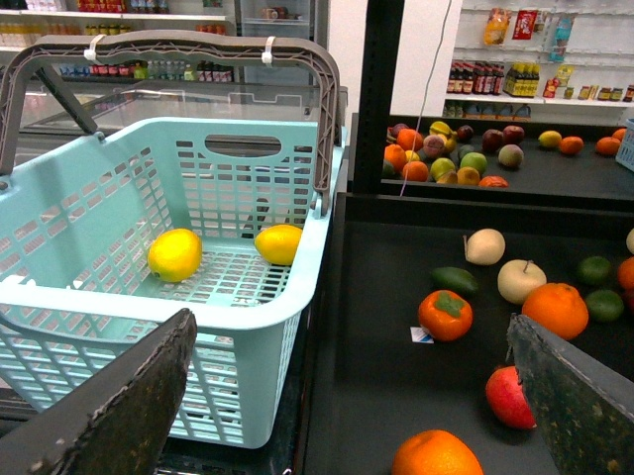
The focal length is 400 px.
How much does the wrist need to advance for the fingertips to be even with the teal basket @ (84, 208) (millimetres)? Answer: Approx. 297 mm.
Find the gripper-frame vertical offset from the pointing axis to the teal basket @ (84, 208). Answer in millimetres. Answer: For the arm to point straight at the teal basket @ (84, 208), its up/down shift in the gripper frame is 106 mm down.
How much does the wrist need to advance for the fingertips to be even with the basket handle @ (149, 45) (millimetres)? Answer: Approx. 271 mm.
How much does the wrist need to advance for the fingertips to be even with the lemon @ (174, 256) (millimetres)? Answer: Approx. 339 mm.
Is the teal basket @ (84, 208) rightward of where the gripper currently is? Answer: no
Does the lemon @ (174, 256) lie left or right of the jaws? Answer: Hmm, left.
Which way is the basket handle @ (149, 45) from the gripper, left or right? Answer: Left, I think.
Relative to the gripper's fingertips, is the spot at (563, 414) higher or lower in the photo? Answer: In the photo, the spot at (563, 414) appears lower than the gripper's fingertips.
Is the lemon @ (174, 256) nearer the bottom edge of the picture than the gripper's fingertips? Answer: No.
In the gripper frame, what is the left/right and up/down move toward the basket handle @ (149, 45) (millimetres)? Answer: It's 141 mm left and 49 mm up in the gripper's frame.
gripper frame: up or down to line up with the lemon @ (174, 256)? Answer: In the end effector's frame, the vertical direction toward the lemon @ (174, 256) is down.
